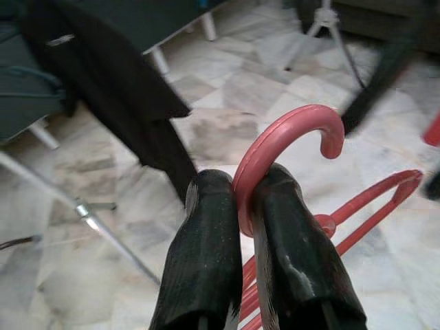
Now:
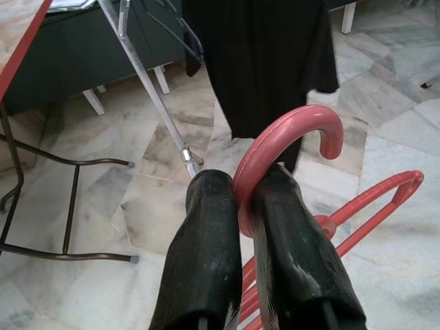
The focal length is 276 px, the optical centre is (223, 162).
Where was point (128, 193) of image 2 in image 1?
[42, 271]
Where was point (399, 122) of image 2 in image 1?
[279, 105]
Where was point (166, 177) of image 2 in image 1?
[81, 236]
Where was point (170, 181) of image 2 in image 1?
[86, 238]
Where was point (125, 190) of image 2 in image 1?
[37, 270]
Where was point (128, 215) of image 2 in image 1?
[49, 296]
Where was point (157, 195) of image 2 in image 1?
[77, 259]
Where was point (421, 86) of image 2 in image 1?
[286, 69]
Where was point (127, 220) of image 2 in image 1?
[49, 302]
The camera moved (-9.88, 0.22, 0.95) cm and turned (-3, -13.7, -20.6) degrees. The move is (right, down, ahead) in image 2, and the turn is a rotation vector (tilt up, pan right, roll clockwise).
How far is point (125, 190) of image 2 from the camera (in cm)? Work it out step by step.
Match in image 1: (37, 270)
Lens distortion: small
With the camera's turn undone = (37, 270) rotated by (3, 13.7, 20.6) degrees = (102, 190)
Shift in x = 102 − 125 = -23 px
Pixels from centre = 102 − 223 = -121 px
Depth = (focal length × move right − pixels from centre × move ahead) ÷ shift = (276 × (-9.88) − (-121) × 0.95) ÷ (-23) = (-2726.88 − (-114.95)) ÷ (-23) = -2611.93 ÷ (-23) = 113.6 cm
